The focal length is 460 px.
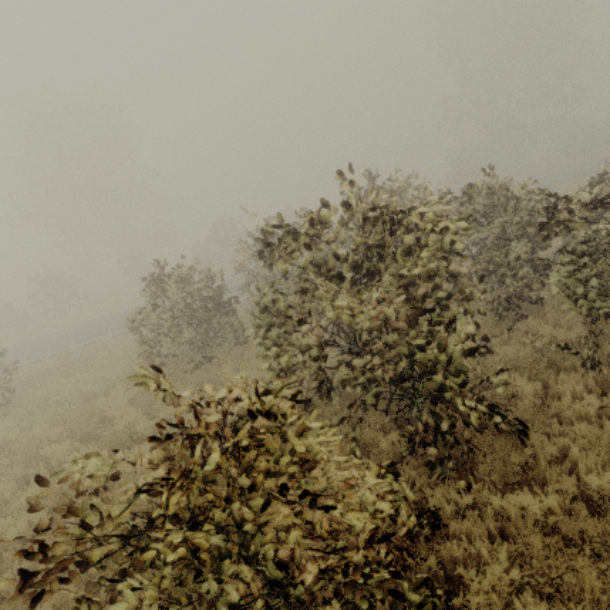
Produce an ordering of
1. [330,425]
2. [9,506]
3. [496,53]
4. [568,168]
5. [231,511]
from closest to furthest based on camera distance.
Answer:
1. [231,511]
2. [330,425]
3. [9,506]
4. [568,168]
5. [496,53]

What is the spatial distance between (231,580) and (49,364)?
56.3 ft

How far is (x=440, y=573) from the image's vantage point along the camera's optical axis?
13.6ft

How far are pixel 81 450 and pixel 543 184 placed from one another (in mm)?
29644

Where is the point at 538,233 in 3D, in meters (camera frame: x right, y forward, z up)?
(3.38, 6.49, 1.01)

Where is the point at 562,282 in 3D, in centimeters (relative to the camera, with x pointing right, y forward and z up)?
(371, 640, 31)

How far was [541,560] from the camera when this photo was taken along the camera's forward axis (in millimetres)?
3758

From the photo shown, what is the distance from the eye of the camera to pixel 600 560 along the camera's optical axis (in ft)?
11.8

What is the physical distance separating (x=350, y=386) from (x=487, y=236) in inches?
182

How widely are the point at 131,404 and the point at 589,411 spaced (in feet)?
29.5

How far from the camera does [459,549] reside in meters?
4.26

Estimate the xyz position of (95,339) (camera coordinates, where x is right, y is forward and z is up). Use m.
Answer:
(-8.98, 20.02, -1.55)

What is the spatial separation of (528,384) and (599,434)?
1.70 meters

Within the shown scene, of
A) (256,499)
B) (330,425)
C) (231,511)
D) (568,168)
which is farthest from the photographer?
(568,168)

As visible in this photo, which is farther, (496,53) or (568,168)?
(496,53)

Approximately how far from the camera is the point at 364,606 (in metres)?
2.52

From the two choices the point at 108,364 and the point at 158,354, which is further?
the point at 108,364

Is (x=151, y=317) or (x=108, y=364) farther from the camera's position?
(x=108, y=364)

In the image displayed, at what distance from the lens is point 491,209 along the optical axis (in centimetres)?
948
